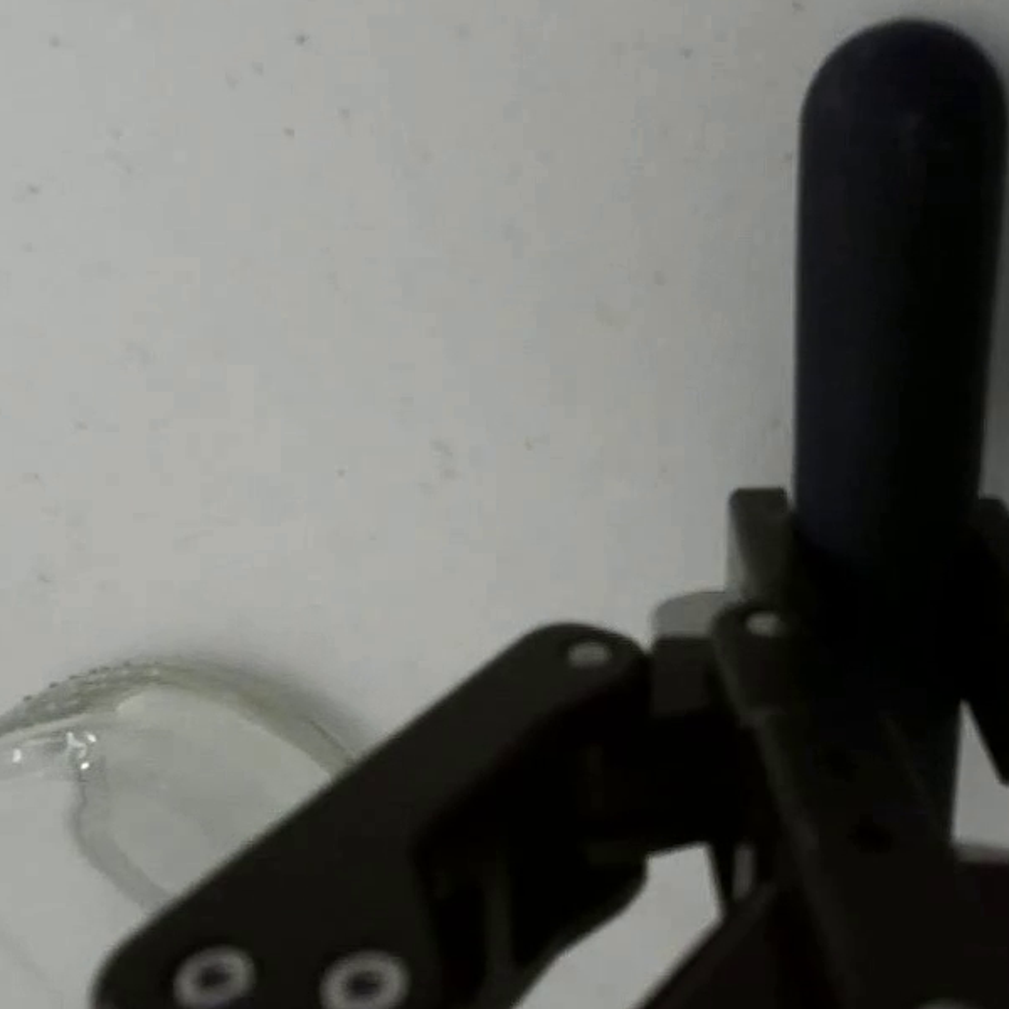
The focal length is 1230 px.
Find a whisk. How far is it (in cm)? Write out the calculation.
Position in the image: (898, 281)
Endpoints: (873, 590), (910, 21)
Apparent size = sqrt((910 - 873)^2 + (590 - 21)^2) = 570 px
Physical size: about 6.7 cm
Depth = focal length * physical size / apparent size = 1230 * 6.7 / 570 = 14.5 cm
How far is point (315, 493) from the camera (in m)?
0.203
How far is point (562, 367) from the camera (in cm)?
18.1
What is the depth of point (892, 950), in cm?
7.5
